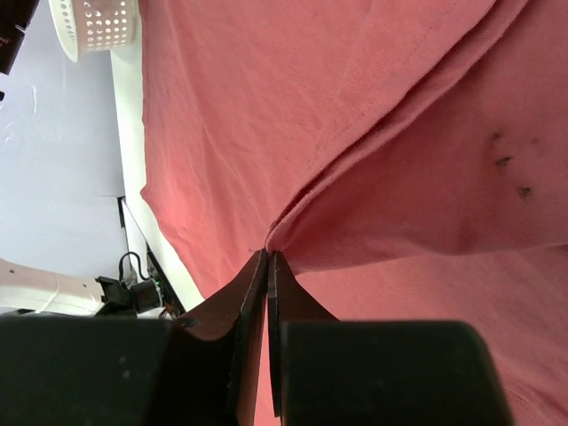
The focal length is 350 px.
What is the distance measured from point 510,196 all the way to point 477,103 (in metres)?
0.044

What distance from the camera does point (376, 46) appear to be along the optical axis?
0.177m

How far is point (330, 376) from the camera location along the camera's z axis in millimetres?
32

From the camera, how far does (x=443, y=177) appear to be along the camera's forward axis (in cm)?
17.0

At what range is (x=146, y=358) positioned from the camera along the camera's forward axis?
0.032m

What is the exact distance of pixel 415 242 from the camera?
0.603 ft

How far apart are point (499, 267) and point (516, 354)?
0.045 meters

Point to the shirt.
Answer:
(355, 106)

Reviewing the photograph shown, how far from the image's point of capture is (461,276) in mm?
182

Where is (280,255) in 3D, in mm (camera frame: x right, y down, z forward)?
(-1, 14, 136)

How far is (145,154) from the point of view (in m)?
0.630

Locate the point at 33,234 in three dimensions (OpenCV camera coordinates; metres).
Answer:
(-0.610, 0.040, 0.835)

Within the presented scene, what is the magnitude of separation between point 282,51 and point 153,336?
0.266 meters

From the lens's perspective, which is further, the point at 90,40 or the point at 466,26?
the point at 90,40

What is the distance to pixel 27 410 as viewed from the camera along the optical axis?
29 mm

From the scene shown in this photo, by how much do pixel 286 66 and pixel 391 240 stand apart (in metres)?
0.158

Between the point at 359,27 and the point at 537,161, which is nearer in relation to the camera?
the point at 537,161

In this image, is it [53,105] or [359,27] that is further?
[53,105]
